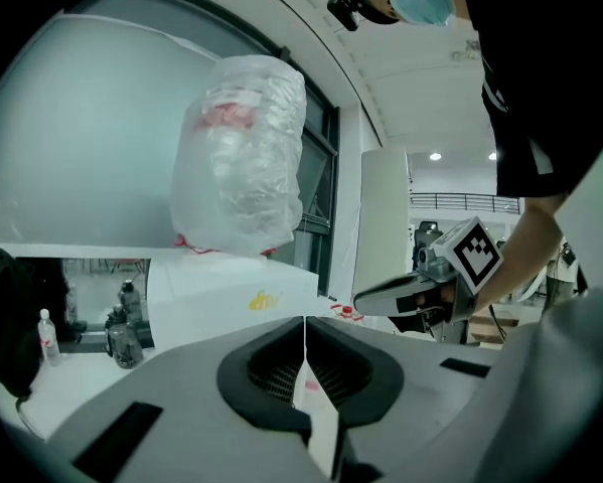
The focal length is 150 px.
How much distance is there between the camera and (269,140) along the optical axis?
0.226 m

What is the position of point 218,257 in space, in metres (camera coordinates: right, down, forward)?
(-0.153, 0.029, 0.262)

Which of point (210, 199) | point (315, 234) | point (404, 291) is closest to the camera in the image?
point (404, 291)

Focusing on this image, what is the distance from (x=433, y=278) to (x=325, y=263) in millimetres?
1455

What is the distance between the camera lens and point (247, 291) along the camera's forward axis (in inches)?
8.07

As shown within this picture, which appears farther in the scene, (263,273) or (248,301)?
(263,273)

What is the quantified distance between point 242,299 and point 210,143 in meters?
0.230

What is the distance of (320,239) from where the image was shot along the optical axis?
163.4 centimetres

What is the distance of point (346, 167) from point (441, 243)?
160.6 centimetres

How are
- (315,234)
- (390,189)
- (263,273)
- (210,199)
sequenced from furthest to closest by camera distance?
(315,234) > (390,189) > (263,273) > (210,199)

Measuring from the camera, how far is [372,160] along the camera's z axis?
136.7 centimetres

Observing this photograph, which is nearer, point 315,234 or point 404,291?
point 404,291

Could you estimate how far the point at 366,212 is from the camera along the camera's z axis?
54.34 inches

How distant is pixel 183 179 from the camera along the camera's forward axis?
0.671ft

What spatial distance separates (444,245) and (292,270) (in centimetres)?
27.2

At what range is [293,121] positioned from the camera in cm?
27.4

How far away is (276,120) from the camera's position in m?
0.238

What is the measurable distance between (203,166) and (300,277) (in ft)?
0.836

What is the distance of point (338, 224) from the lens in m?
1.532

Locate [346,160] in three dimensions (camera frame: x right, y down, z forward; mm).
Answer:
(497, -899, 1528)

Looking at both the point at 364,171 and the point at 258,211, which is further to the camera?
the point at 364,171

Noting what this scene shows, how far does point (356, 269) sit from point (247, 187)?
138.0 cm

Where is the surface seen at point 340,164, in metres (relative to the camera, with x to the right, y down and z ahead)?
(0.435, -0.863, 1.564)
